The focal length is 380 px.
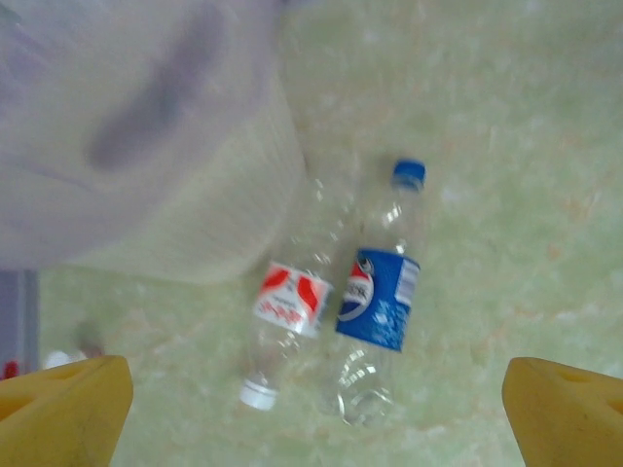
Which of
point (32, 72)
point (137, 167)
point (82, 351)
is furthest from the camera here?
point (82, 351)

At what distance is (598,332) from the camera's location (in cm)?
32.8

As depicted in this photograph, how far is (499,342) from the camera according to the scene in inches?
13.39

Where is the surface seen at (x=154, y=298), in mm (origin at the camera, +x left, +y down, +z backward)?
(171, 71, -415)

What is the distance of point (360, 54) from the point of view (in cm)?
45.3

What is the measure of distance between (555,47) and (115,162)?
460 millimetres

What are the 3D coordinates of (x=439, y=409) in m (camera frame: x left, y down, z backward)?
(-0.113, 0.155, -0.335)

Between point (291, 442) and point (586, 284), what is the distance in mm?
303

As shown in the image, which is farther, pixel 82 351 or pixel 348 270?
pixel 82 351

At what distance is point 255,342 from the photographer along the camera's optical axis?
1.177 ft

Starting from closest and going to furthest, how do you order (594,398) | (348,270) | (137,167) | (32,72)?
(594,398)
(32,72)
(137,167)
(348,270)

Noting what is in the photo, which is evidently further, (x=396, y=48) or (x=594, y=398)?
(x=396, y=48)

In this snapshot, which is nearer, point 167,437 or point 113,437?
point 113,437

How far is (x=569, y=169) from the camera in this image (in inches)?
14.58

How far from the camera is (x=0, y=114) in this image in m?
0.119

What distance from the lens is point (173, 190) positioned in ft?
0.644

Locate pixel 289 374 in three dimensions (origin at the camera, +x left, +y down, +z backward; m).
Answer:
(0.021, 0.135, -0.366)

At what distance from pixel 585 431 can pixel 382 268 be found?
25.4 centimetres

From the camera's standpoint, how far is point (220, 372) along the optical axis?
1.245ft

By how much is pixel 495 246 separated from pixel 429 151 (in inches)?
4.67

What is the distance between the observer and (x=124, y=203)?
177 millimetres

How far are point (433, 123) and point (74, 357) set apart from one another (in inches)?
17.71

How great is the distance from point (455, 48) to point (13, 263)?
45.5cm
